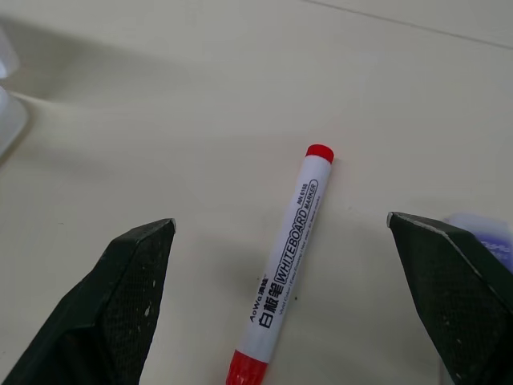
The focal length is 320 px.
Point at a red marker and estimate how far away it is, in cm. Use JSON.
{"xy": [252, 357], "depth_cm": 12.3}
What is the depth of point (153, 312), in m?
0.081
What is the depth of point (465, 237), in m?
0.072
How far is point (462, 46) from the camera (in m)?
0.206
